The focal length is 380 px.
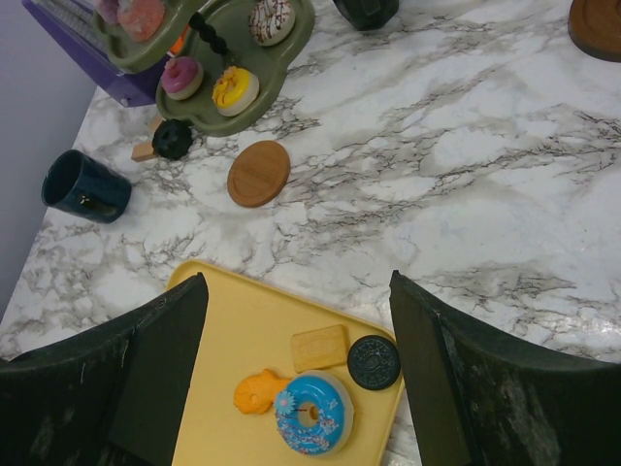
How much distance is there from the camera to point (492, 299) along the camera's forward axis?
12.26 inches

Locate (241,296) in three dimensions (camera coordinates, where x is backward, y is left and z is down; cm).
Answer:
(-42.4, 8.0, 6.8)

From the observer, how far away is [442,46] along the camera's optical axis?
0.42 metres

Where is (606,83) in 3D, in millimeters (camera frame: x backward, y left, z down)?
(-326, -254, -131)

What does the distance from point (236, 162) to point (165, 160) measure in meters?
0.15

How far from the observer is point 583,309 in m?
0.28

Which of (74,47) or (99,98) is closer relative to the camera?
(74,47)

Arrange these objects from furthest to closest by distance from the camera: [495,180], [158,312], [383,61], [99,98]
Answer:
1. [99,98]
2. [383,61]
3. [495,180]
4. [158,312]

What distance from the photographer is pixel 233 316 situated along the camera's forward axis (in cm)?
42.1

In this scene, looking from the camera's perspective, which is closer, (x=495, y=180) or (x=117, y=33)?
(x=495, y=180)

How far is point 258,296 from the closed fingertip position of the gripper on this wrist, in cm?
27.4

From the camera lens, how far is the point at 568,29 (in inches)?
14.01

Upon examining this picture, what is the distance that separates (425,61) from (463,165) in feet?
0.46

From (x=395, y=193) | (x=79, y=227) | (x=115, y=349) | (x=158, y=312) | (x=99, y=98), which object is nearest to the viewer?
(x=115, y=349)

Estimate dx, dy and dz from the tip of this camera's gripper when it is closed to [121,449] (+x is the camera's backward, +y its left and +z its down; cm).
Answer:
(6.6, 3.6, 2.8)

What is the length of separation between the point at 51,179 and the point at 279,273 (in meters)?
0.40

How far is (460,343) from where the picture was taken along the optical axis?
0.270 feet

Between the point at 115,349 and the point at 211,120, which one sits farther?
the point at 211,120

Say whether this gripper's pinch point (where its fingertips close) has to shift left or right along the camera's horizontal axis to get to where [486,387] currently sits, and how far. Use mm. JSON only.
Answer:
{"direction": "right", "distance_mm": 37}

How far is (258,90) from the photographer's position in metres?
0.51

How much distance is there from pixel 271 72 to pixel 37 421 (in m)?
0.52

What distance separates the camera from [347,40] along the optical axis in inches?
19.14

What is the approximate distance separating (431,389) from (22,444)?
3.41 inches

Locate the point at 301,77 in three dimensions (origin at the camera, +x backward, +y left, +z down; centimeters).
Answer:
(-50.2, 1.6, -20.9)

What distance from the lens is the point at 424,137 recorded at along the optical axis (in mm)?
389

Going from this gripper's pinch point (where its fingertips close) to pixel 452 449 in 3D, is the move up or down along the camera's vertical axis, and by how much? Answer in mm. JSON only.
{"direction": "down", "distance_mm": 29}

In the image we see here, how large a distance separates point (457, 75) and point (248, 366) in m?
0.37
